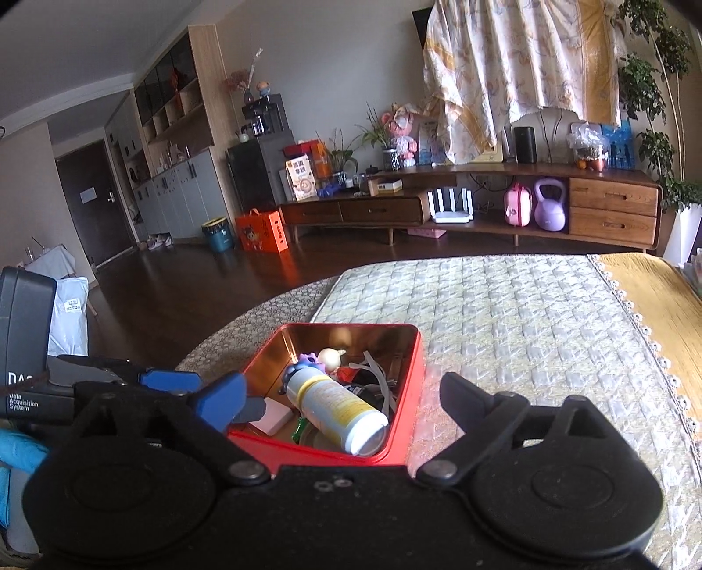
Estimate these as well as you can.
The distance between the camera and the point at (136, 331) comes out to 1.91 m.
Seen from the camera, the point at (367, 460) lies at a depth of 0.23 m.
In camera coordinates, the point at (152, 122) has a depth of 3.11 m.
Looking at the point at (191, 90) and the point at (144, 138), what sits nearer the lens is the point at (191, 90).
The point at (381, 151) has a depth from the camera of 2.05 m.
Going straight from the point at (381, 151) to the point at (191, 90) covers 2.08 m.
